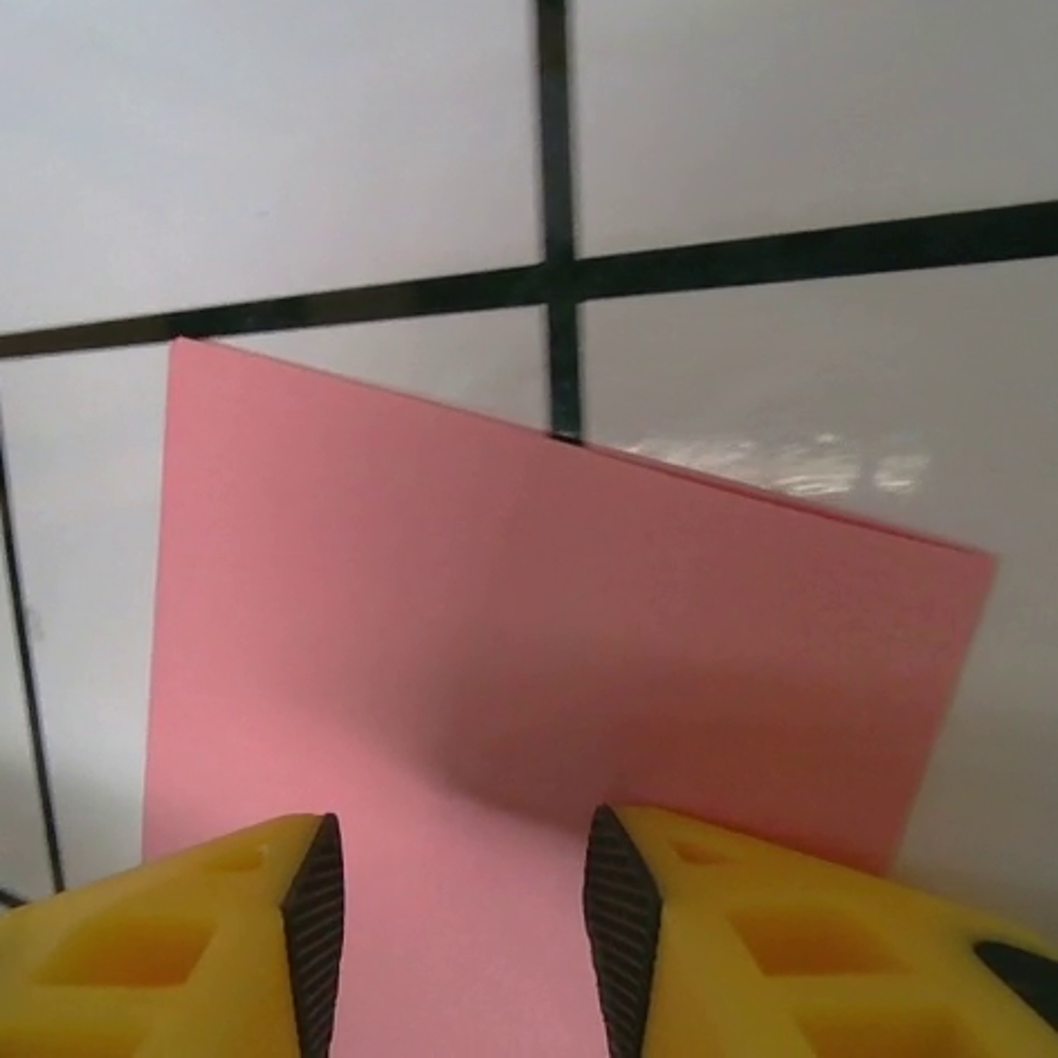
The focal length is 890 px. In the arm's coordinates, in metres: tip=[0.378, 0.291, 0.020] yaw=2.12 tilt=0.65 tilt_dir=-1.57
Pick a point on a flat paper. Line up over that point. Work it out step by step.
Flat paper: at (517, 607)
Going straight down, the gripper lands at: (508, 825)
Gap right in the image ≈ 0.001 m
Gap up in the image ≈ 0.025 m
Image right, in the arm's axes = (cos(yaw), sin(yaw)) = (cos(2.12), sin(2.12)) = (-0.522, 0.853)
Image up, in the arm's axes = (-sin(yaw), cos(yaw)) = (-0.853, -0.522)
Move = gap right × image right + gap up × image up = 0.001 × (-0.522, 0.853) + 0.025 × (-0.853, -0.522) = (-0.022, -0.012) m
Target = tip + move = (0.378, 0.291) + (-0.022, -0.012) = (0.356, 0.279) m
Length of the move = √((-0.022)² + (-0.012)²) = 0.025 m
Lined up to begin with (within 0.02 m)? 0.025 ≥ 0.02, so no
